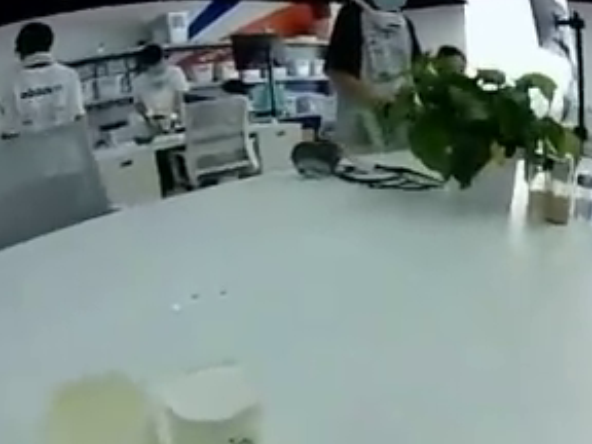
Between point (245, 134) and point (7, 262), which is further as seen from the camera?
point (245, 134)

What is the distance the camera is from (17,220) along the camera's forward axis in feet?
3.990

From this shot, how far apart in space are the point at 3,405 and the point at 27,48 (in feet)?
7.435

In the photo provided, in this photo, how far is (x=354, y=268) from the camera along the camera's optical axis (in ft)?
1.832

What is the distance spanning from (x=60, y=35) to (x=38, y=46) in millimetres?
3043

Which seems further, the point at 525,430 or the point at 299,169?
the point at 299,169

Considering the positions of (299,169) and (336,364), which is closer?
(336,364)

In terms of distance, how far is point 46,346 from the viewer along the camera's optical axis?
1.357ft

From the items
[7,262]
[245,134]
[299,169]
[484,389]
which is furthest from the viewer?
[245,134]

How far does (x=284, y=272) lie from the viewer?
0.557 meters

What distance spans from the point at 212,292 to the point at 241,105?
2.795 meters

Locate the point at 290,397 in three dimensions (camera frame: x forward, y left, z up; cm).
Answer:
(31.8, 0.4, -13.5)

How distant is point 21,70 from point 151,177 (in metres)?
1.192

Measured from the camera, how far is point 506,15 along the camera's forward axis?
502.2cm

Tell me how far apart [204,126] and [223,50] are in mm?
3065

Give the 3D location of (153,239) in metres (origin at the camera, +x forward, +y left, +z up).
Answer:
(0.757, 0.256, -0.025)

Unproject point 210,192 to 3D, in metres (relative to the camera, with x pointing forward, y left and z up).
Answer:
(1.101, 0.216, 0.080)

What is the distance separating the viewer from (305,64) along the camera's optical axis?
19.002 feet

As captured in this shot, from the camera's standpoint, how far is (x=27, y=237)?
1230 millimetres

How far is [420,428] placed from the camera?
273mm

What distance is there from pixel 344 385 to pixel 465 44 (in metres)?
6.422

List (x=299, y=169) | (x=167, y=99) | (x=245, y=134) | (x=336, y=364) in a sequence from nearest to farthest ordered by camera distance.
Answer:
(x=336, y=364) < (x=299, y=169) < (x=245, y=134) < (x=167, y=99)

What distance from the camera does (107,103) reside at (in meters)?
4.785
